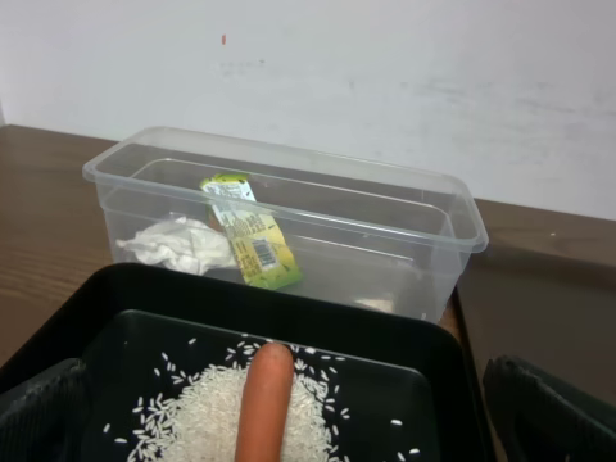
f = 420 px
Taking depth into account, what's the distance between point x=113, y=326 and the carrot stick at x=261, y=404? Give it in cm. 14.7
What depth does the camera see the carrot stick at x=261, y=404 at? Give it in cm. 24.1
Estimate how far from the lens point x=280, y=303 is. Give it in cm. 31.3
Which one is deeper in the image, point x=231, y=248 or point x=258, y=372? point x=231, y=248
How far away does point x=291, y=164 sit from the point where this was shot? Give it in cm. 42.6
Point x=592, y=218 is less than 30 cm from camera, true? no
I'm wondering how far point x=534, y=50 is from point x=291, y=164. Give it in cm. 33.9
